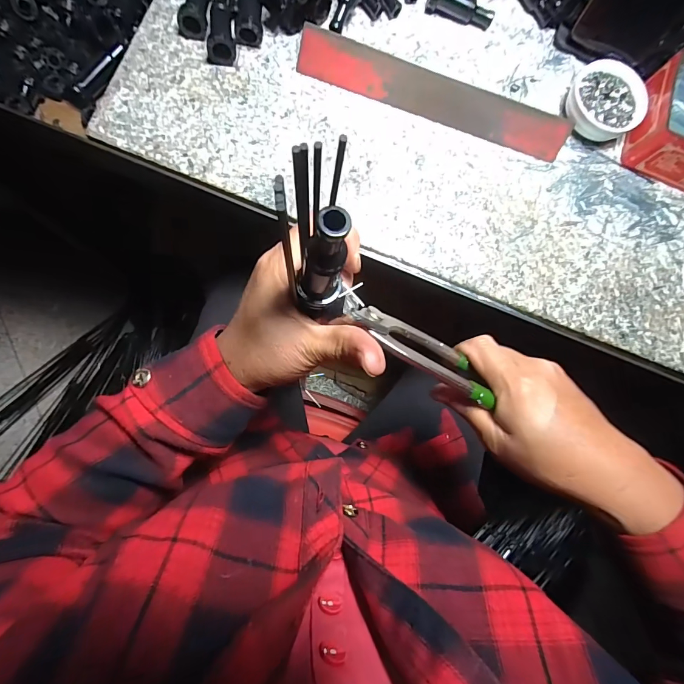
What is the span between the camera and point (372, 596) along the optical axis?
189mm

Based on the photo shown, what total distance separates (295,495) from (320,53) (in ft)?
1.229

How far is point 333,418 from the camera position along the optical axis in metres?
0.640

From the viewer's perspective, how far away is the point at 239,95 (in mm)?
344

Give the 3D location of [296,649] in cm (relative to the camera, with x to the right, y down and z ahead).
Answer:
(-2.0, 13.6, 16.0)

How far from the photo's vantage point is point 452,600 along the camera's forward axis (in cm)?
20.2

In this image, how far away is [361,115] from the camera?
35.7 cm

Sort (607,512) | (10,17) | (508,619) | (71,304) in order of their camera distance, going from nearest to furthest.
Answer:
(508,619) → (607,512) → (10,17) → (71,304)

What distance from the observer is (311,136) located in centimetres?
34.9

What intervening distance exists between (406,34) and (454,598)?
47.5 cm

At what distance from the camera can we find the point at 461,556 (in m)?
0.219

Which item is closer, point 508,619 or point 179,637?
point 179,637

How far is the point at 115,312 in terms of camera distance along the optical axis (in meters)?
1.059

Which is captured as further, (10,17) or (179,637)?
(10,17)

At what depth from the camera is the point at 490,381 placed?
242mm

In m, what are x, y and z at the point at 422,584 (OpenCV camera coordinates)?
(0.046, 0.138, 0.209)

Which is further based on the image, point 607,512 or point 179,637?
point 607,512

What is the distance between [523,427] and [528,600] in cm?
9.2

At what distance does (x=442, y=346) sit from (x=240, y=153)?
0.804ft

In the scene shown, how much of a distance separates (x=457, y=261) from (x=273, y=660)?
12.37 inches

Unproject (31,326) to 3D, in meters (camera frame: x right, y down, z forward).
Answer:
(-0.882, -0.042, 1.060)

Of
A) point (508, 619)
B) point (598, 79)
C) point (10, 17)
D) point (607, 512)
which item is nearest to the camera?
point (508, 619)

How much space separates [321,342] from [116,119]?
0.958 ft
